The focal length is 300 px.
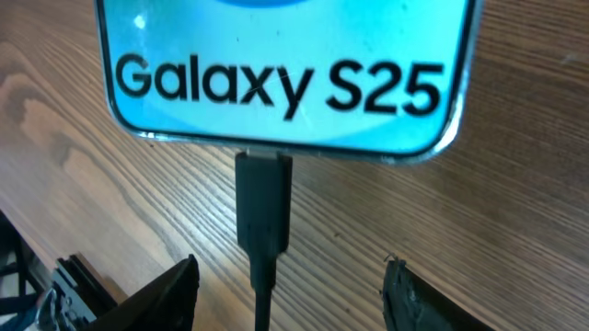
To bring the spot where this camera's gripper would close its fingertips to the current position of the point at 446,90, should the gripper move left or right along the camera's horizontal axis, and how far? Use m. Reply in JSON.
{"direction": "right", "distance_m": 0.026}

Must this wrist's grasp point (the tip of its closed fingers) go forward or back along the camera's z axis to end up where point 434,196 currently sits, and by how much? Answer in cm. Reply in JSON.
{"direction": "forward", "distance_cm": 8.4}

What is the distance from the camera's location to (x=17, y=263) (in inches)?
84.79

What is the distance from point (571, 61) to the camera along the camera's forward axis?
0.149 meters

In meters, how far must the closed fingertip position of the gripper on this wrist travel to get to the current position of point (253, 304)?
0.169

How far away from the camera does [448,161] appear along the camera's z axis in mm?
175

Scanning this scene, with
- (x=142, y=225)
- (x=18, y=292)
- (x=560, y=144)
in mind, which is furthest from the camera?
(x=18, y=292)

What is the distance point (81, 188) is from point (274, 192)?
373 mm

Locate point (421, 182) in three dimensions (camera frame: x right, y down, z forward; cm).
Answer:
(7.9, 1.1, 18.2)

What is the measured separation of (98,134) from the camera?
33.0 cm

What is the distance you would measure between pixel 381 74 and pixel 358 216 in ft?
0.526

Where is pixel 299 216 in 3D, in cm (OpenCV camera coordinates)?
(0.6, 3.8, 22.0)

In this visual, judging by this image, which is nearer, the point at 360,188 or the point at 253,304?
the point at 360,188

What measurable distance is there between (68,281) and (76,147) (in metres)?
0.155

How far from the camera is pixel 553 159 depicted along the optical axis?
0.153 m

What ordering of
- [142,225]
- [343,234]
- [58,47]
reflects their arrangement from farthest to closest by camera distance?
[58,47]
[142,225]
[343,234]

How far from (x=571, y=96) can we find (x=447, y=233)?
94mm

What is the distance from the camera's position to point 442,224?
0.177 metres

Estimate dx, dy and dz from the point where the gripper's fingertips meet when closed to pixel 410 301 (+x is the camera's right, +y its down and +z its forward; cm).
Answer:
(3.0, -0.1, -2.2)

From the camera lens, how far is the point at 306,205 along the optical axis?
21.7cm

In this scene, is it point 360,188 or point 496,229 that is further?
point 360,188

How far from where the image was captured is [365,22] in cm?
4.9

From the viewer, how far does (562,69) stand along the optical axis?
0.493 ft

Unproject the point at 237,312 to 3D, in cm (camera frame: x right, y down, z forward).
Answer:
(-4.5, 12.4, 24.9)

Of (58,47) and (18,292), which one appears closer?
(58,47)

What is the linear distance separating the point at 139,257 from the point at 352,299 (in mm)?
222

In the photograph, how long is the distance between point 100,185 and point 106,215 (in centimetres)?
3.5
